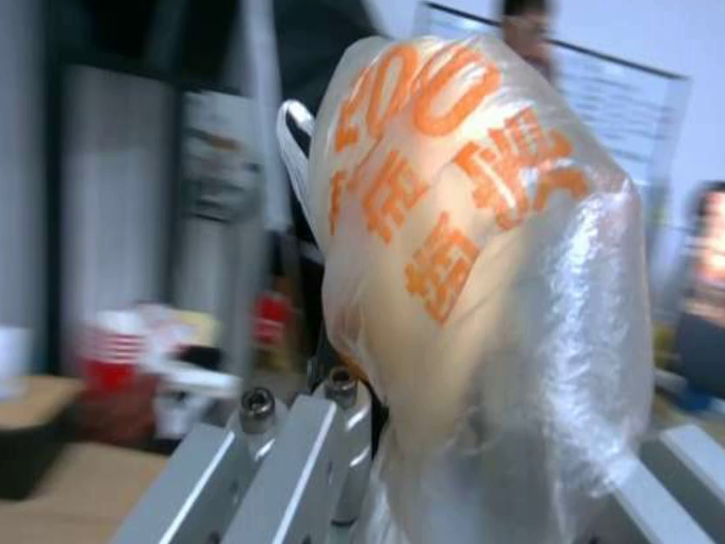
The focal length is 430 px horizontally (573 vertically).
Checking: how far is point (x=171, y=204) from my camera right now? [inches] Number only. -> 47.7
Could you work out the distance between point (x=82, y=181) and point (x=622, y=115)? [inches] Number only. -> 97.8
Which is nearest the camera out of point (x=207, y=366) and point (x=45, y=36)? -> point (x=45, y=36)
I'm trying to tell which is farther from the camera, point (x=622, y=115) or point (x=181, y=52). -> point (x=622, y=115)
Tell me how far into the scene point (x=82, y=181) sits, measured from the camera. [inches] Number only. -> 31.4
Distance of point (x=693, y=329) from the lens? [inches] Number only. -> 39.4
